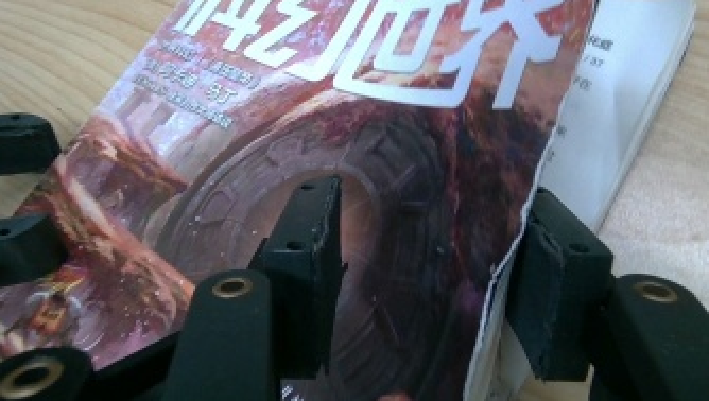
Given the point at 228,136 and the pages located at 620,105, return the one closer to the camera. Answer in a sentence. The pages located at 620,105 sits closer.
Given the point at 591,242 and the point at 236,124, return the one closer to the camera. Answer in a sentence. The point at 591,242 sits closer.
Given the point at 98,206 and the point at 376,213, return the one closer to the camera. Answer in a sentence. The point at 376,213 sits closer.
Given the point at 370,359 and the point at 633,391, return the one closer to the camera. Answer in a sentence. The point at 633,391 sits closer.
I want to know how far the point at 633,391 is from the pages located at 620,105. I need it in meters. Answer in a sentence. That's roughly 0.087 m.
